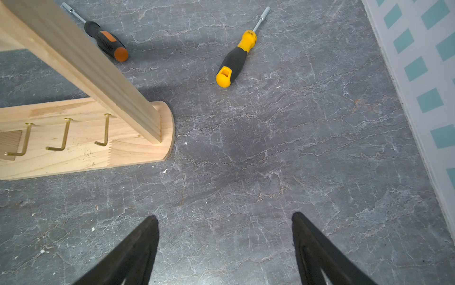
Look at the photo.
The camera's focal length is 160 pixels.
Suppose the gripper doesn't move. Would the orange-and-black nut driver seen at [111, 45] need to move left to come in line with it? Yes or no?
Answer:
no
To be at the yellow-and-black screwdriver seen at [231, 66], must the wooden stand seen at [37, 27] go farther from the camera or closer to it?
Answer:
farther
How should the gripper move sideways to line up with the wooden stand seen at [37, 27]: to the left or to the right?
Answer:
left
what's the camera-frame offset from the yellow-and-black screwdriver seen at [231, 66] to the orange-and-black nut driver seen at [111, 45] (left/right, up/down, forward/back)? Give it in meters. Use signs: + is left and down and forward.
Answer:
[0.203, -0.039, 0.013]
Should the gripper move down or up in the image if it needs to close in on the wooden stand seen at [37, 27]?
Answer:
up
